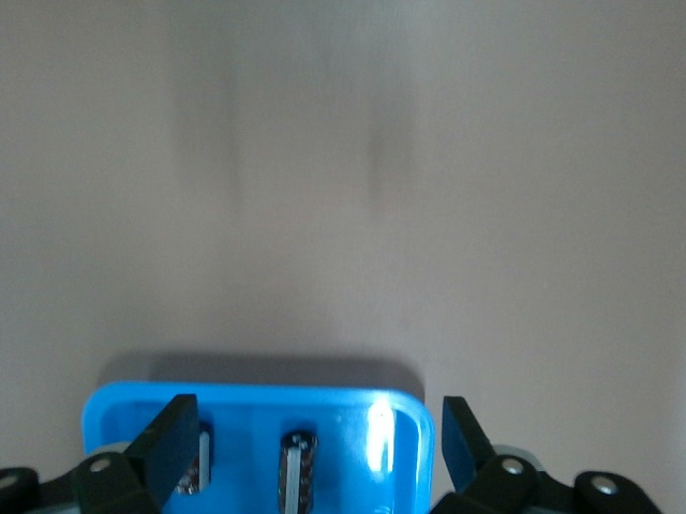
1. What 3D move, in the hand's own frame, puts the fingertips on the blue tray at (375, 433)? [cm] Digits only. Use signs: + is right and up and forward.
[+3.4, -9.3, +16.6]
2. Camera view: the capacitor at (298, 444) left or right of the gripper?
left
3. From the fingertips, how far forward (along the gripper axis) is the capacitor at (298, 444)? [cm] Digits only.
14.5
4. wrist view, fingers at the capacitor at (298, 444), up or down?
down
